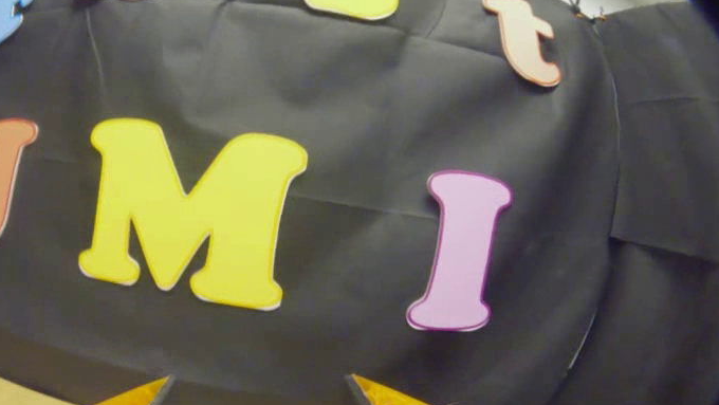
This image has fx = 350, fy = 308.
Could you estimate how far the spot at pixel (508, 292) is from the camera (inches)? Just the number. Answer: 23.1
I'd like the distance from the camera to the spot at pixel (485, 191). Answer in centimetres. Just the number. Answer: 55.5
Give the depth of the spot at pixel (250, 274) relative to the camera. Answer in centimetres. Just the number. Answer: 47.5
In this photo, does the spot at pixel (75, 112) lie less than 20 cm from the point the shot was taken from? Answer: Nope
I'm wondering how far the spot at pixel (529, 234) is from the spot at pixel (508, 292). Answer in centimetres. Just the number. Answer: 12.9
